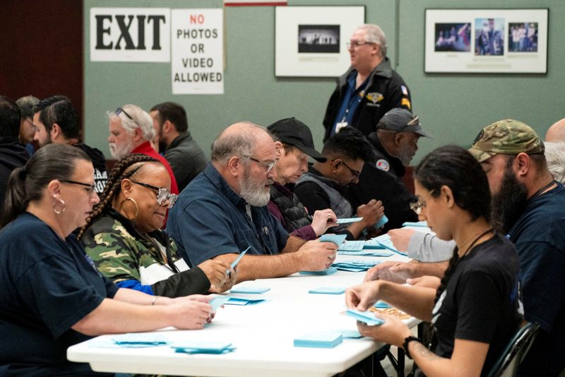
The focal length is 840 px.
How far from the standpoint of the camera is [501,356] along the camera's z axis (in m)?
2.51

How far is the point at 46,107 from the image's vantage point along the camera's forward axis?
243 inches

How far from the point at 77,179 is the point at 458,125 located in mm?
6021

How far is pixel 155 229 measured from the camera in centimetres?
359

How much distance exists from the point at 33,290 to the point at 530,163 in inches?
78.0

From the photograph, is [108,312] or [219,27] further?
[219,27]

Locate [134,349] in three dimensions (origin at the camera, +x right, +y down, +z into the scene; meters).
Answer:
(-0.44, 0.48, 2.48)

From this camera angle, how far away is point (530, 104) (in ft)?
27.0

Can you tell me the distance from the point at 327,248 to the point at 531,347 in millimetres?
1093

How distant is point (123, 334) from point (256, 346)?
47cm

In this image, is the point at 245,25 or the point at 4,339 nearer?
the point at 4,339

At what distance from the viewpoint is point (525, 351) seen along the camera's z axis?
259 cm

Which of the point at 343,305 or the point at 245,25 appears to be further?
the point at 245,25

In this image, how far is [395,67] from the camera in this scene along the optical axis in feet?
27.1

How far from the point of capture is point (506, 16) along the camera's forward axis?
8.17 m

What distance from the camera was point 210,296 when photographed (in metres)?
3.09

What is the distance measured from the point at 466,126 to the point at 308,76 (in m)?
1.66

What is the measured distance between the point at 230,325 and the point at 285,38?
593 centimetres

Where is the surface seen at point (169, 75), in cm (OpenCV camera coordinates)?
(-116, -117, 864)

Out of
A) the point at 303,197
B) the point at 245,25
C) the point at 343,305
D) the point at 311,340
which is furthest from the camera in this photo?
the point at 245,25

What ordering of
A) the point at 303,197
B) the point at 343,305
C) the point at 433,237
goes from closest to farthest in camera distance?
1. the point at 343,305
2. the point at 433,237
3. the point at 303,197

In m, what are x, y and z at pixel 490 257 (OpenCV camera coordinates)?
(0.61, 0.20, 2.46)

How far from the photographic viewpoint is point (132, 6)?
8.58 m
